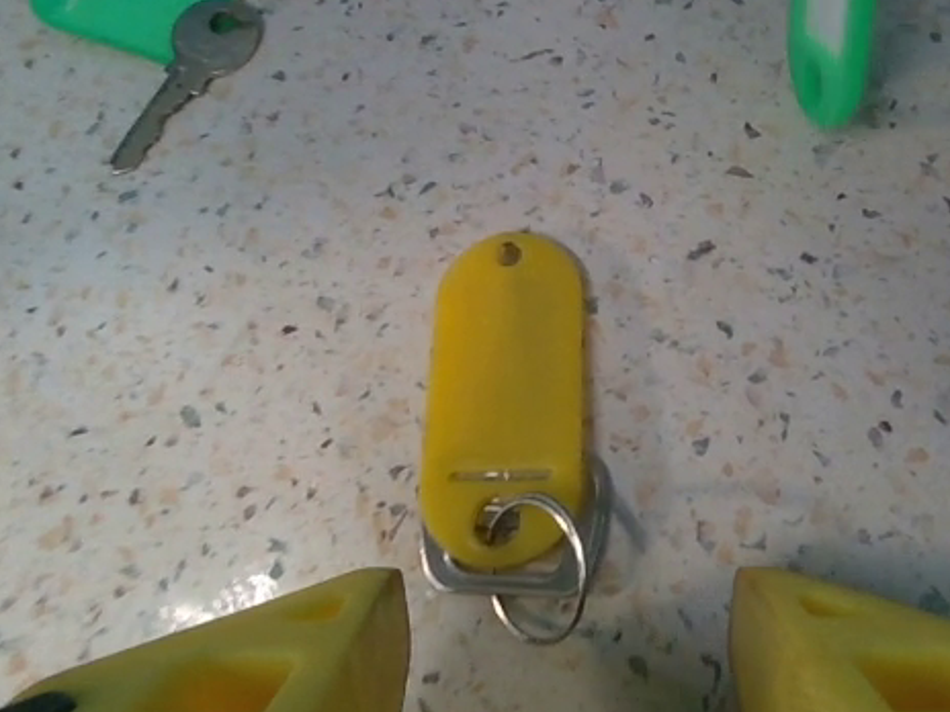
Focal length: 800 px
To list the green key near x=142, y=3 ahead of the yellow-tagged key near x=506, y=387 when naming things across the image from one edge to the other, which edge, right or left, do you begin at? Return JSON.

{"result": "left"}

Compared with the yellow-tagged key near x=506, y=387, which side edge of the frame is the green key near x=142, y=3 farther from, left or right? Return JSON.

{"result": "right"}

